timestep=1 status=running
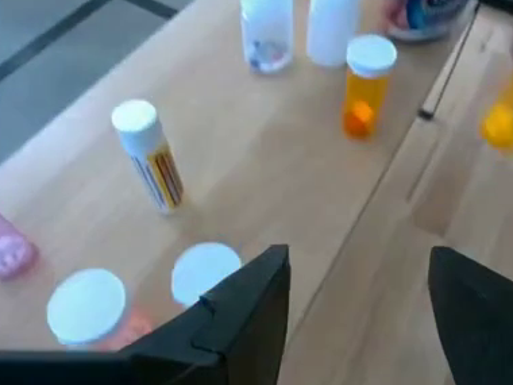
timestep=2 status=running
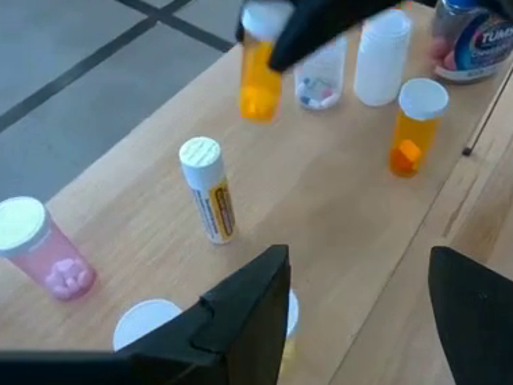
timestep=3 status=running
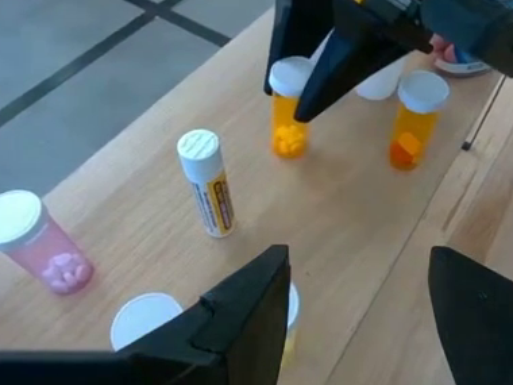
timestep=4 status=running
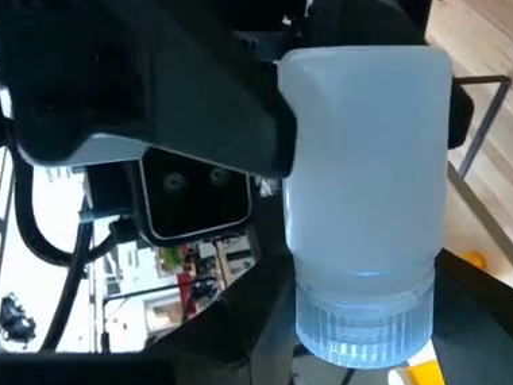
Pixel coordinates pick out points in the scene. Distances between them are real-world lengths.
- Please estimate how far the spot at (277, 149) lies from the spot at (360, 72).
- approx 21 millimeters
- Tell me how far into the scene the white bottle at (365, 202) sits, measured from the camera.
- It's about 88 millimeters away.
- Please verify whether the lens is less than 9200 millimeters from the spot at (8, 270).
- Yes
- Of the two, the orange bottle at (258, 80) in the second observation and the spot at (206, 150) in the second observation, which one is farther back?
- The orange bottle at (258, 80) in the second observation is further.
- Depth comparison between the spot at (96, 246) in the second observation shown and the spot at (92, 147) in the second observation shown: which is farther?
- The spot at (92, 147) in the second observation shown is deeper.
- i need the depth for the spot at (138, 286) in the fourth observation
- About 4109 millimeters from the camera.
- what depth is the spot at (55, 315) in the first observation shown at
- Looks like 162 millimeters.
